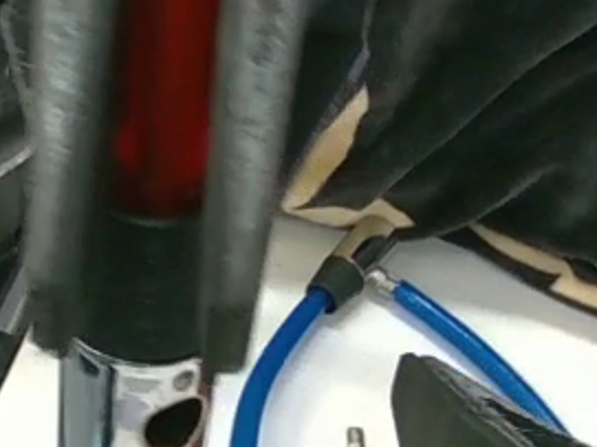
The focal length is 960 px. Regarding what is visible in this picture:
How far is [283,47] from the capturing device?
10.1 cm

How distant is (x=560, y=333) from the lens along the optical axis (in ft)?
1.69

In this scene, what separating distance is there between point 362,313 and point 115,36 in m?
0.40

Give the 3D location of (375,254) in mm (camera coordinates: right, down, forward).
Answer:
(38, 16, 502)

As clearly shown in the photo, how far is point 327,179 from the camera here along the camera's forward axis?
46.9 centimetres

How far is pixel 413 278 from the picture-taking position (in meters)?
0.52

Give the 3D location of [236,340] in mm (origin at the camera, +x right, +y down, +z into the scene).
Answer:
(-7, 13, 101)

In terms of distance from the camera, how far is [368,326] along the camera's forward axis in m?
0.49

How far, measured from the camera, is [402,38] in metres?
0.43

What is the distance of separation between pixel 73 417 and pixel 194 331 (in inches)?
1.03

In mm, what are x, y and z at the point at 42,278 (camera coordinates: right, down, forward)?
(-27, 6, 98)

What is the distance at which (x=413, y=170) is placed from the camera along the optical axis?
1.569 ft

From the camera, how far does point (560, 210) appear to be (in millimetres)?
480

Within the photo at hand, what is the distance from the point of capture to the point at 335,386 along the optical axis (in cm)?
46.3
